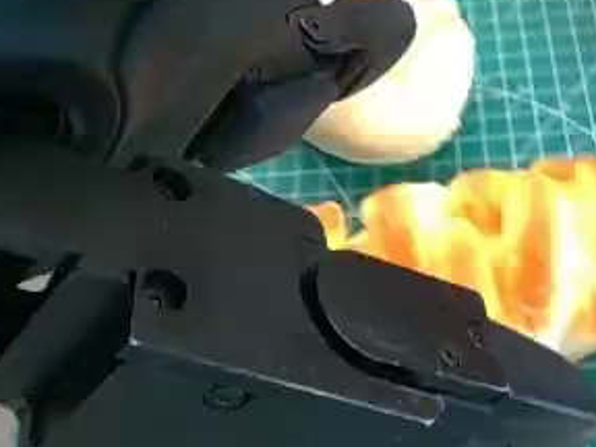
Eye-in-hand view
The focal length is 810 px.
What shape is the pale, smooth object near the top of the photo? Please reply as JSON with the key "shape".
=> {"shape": "rounded"}
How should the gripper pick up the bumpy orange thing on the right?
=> Close the jaws gently across its sides so it doesn't get squashed.
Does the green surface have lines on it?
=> Yes, pale grid lines.
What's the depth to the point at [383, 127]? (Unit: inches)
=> 10.2
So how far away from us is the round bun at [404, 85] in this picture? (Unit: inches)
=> 10.1
